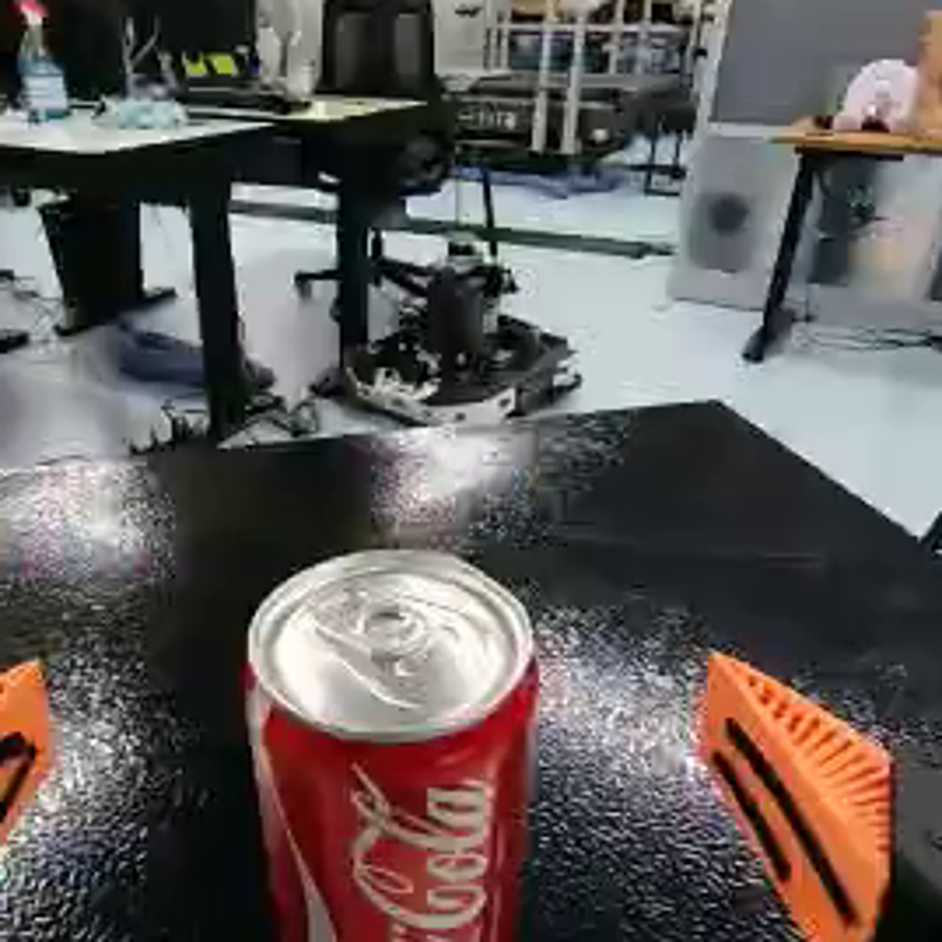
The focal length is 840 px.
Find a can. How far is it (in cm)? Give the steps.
Position in the image: (393, 660)
Edges: (260, 805), (527, 805)
Size in pixels = 527 - 260 = 267 px
Physical size ≈ 5.1 cm
Distance from the camera = focal length × physical size / size in pixels = 840 × 5.1 / 267 = 16.0 cm
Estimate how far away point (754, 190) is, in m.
3.12
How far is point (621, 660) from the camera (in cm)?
30.6
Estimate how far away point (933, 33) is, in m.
2.23
